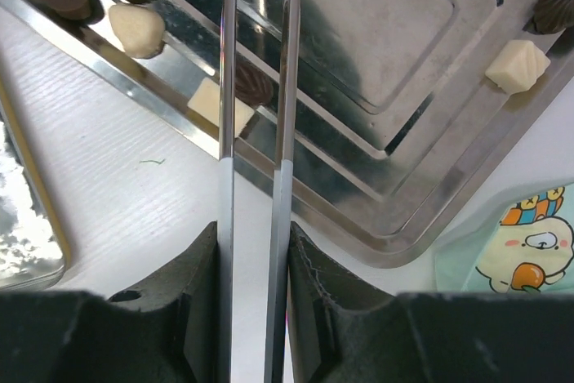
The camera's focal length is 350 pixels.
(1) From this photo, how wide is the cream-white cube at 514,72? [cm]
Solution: Approximately 2.9 centimetres.
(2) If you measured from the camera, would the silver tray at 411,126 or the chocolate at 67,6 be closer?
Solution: The chocolate.
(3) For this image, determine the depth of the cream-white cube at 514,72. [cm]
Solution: Approximately 22.5 centimetres.
